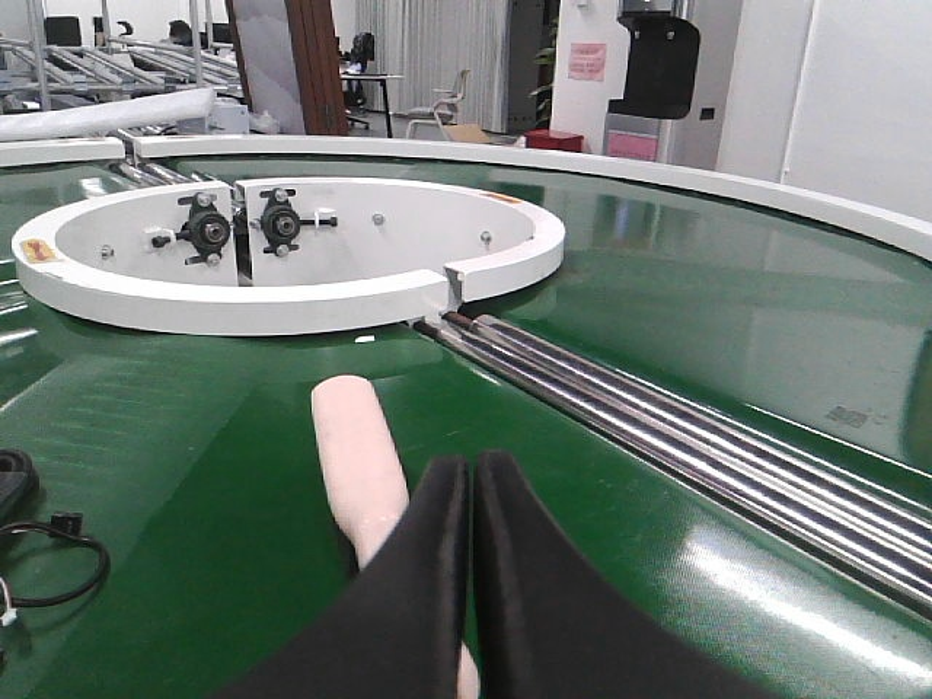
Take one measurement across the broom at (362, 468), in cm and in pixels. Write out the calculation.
Real size ≈ 3.7 cm
Endpoints: (324, 478), (397, 460)
Size in the image = √((397 - 324)² + (478 - 460)²) = 75 px
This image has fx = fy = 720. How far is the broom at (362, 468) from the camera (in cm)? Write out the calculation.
Depth = focal length × real size / size in the image = 720 × 3.7 / 75 = 35.5 cm
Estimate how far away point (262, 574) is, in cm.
36.1
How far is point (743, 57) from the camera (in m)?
3.344
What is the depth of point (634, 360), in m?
0.638
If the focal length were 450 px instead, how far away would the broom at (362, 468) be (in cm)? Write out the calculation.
Depth = focal length × real size / size in the image = 450 × 3.7 / 75 = 22.2 cm
